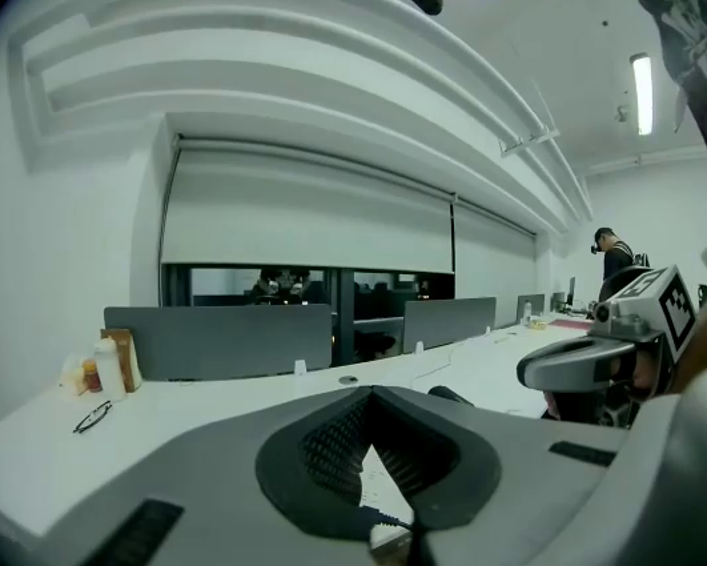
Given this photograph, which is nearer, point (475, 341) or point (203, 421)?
point (203, 421)

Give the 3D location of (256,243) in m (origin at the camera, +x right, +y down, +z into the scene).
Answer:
(-0.451, -0.187, 0.887)

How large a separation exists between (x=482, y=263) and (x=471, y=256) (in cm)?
16.5

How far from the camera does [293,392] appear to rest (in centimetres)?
55.8

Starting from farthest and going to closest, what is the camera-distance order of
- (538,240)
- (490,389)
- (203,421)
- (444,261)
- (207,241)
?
(538,240) > (444,261) > (207,241) > (490,389) > (203,421)

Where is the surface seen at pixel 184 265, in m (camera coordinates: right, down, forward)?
(-0.782, -0.087, 0.789)

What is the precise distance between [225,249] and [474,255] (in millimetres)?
1705

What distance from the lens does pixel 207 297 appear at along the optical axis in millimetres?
914

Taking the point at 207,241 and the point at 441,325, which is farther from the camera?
the point at 441,325

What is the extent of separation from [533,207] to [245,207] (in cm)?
261.4

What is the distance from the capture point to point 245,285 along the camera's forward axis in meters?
0.98

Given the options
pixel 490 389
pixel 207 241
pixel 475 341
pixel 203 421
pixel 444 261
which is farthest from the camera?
pixel 444 261

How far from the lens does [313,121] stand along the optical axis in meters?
0.77

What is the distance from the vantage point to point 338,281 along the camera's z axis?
1088 mm

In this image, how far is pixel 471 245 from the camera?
1475 mm

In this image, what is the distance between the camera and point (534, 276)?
204.3 centimetres

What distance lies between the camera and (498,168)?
1201 millimetres

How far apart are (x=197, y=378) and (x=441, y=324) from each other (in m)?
1.05

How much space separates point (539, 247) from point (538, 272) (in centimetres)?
33.4

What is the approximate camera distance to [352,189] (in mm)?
1073

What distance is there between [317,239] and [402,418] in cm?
98.4

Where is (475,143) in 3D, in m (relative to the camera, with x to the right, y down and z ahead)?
(0.811, -0.967, 1.075)

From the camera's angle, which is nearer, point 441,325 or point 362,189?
point 441,325
